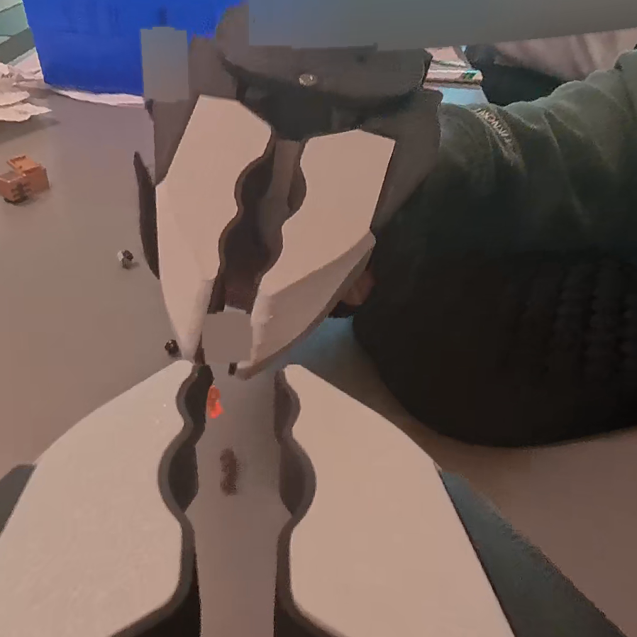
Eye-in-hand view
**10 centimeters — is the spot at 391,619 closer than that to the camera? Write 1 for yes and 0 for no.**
1

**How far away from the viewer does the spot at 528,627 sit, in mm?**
68 millimeters

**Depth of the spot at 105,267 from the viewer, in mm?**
340 millimeters

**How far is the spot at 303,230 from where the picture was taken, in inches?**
6.5 inches

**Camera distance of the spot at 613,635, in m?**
0.068 meters

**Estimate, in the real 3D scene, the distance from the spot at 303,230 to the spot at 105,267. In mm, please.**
216 millimeters

